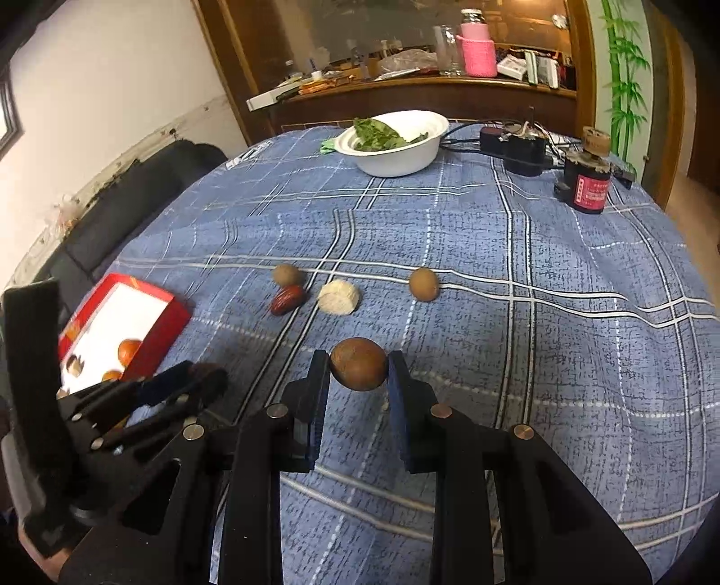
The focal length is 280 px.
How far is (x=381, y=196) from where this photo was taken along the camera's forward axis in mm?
296

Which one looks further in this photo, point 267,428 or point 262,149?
point 262,149

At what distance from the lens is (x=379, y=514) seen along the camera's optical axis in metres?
0.103

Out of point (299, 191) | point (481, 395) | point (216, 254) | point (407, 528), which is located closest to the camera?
point (407, 528)

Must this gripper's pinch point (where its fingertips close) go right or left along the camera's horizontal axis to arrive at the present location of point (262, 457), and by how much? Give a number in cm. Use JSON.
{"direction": "left", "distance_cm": 2.4}

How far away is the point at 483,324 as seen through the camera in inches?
6.40

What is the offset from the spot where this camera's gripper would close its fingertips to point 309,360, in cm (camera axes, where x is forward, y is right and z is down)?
(4.8, -3.1, 0.7)

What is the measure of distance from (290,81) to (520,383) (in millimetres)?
1184

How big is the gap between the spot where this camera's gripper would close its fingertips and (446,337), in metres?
0.066

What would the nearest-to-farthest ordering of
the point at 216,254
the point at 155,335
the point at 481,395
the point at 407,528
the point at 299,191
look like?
the point at 407,528
the point at 481,395
the point at 155,335
the point at 216,254
the point at 299,191

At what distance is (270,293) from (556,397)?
8.86 inches

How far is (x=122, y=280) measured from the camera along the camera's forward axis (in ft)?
1.023

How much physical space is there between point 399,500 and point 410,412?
0.073m

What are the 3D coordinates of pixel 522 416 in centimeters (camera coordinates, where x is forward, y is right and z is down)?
(11.8, 8.9, 6.5)

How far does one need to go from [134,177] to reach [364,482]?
1.467 metres

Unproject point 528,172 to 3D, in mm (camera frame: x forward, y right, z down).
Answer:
(268, 212, -149)

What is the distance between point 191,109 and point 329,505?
1.747 m

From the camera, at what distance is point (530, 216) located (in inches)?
7.37

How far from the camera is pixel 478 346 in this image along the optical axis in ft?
0.505

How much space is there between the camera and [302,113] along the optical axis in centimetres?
82.8

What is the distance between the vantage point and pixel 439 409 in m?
0.074

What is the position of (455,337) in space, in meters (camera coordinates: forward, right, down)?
(0.162, 0.061, 0.027)

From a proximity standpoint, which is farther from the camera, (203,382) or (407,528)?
(203,382)

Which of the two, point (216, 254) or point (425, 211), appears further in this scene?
point (216, 254)

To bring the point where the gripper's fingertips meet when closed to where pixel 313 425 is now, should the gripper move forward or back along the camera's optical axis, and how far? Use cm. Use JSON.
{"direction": "back", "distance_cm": 5.8}

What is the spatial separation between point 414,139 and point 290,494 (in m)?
0.406

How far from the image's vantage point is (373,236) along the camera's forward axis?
0.248m
